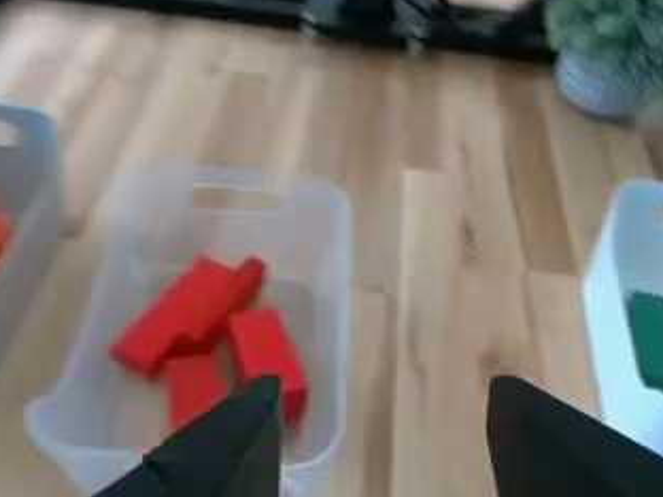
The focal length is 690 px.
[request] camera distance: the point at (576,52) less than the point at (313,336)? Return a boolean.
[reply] false
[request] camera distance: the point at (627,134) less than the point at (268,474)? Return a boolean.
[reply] false
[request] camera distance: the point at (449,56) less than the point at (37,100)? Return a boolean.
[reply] false
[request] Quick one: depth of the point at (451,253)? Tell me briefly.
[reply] Approximately 511 mm.
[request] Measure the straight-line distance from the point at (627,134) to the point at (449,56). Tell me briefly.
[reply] Somewhere around 195 mm.
